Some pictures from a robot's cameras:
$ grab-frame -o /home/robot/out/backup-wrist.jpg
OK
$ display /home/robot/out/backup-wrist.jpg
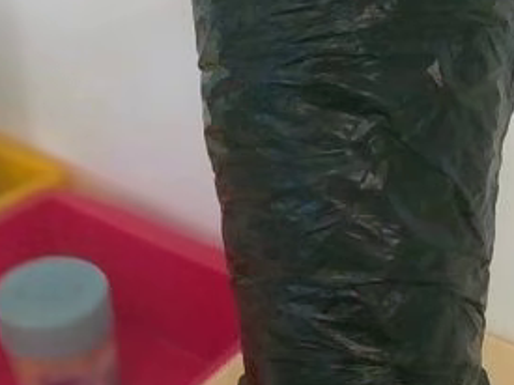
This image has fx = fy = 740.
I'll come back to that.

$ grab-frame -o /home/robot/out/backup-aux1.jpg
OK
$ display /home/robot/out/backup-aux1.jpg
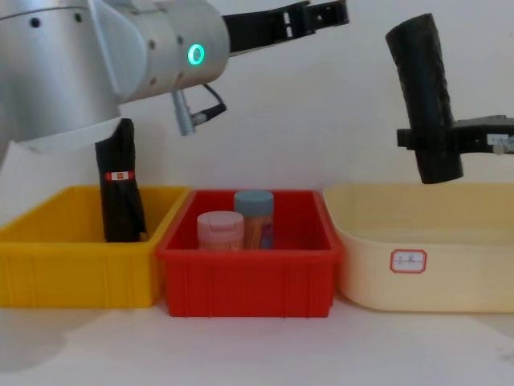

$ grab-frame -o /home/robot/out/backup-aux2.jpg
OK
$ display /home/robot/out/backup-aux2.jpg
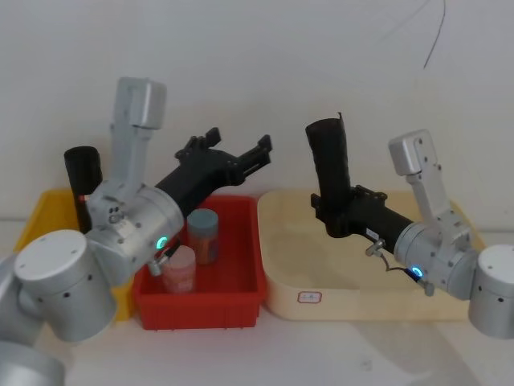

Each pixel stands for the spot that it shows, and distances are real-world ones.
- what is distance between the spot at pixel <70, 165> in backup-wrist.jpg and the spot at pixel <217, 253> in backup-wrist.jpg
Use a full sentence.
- The actual distance between the spot at pixel <70, 165> in backup-wrist.jpg and the spot at pixel <217, 253> in backup-wrist.jpg is close to 13.3 cm.
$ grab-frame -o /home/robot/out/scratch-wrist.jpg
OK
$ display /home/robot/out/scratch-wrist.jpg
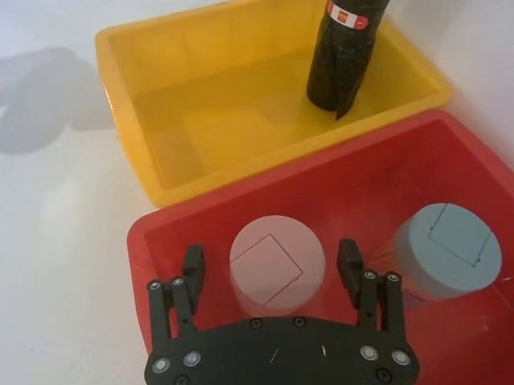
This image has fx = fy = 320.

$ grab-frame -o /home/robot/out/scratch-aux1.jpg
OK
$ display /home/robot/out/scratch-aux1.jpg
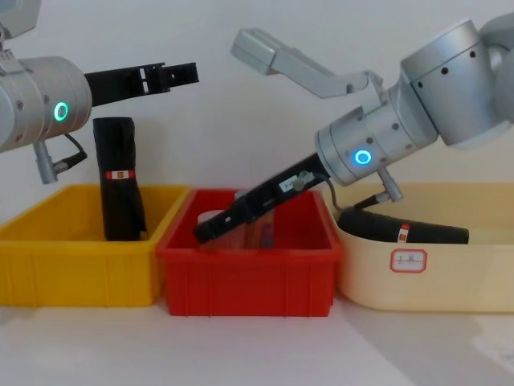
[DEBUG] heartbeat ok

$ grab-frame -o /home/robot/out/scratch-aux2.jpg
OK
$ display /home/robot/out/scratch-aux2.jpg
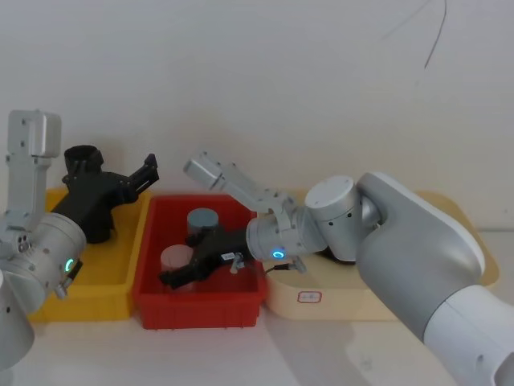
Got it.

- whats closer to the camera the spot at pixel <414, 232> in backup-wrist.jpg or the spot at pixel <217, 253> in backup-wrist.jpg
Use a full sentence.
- Depth-wise, of the spot at pixel <414, 232> in backup-wrist.jpg and the spot at pixel <217, 253> in backup-wrist.jpg, the nearer is the spot at pixel <414, 232> in backup-wrist.jpg.
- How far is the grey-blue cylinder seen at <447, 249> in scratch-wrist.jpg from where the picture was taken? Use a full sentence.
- The camera's distance to the grey-blue cylinder seen at <447, 249> in scratch-wrist.jpg comes out to 16.3 cm.
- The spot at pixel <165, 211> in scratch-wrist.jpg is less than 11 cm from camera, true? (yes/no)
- No
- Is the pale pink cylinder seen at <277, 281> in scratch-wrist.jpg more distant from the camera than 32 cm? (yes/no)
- No
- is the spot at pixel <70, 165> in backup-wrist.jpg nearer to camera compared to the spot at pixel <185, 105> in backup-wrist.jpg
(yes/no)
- No
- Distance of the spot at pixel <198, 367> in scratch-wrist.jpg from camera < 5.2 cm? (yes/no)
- No
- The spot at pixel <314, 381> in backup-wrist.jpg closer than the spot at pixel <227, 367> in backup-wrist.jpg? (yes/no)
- Yes
